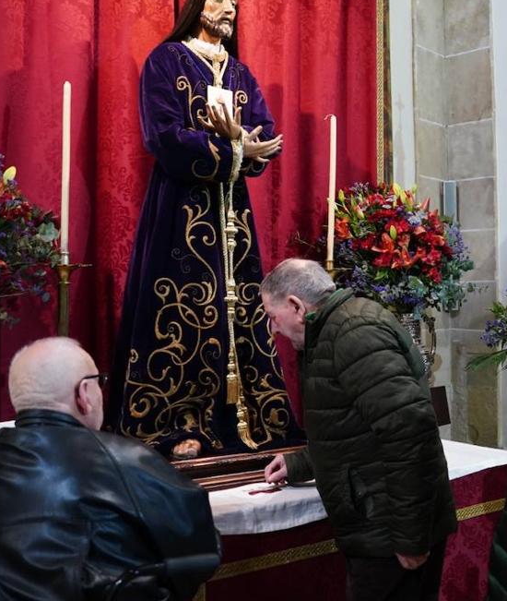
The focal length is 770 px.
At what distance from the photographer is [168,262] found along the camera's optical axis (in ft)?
9.61

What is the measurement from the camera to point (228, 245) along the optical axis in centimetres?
299

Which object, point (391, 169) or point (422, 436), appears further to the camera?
point (391, 169)

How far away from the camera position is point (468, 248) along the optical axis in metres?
4.60

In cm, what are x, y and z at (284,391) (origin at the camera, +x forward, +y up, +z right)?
(308, -36, 12)

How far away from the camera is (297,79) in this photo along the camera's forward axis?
394 centimetres

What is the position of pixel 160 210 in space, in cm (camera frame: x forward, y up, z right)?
(294, 34, -35)

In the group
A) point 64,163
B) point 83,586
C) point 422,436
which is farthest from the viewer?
point 64,163

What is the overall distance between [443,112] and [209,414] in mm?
2827

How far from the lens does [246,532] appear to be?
7.94 ft

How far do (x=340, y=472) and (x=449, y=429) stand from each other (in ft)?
9.12

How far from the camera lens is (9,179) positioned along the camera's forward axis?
2.46 metres

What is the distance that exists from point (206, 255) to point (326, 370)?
97 centimetres

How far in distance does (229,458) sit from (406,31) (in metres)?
3.03

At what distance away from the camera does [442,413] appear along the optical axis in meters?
3.73

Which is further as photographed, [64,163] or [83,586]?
[64,163]

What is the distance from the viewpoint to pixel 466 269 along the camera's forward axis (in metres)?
3.75

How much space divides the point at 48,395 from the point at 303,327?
89cm

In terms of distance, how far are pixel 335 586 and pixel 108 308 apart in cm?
143

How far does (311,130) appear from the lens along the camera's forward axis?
159 inches

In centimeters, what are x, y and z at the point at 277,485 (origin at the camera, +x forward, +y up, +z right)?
(264, -62, 8)

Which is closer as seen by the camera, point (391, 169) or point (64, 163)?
point (64, 163)

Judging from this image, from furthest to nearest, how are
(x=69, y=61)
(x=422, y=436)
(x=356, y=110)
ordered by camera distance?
1. (x=356, y=110)
2. (x=69, y=61)
3. (x=422, y=436)
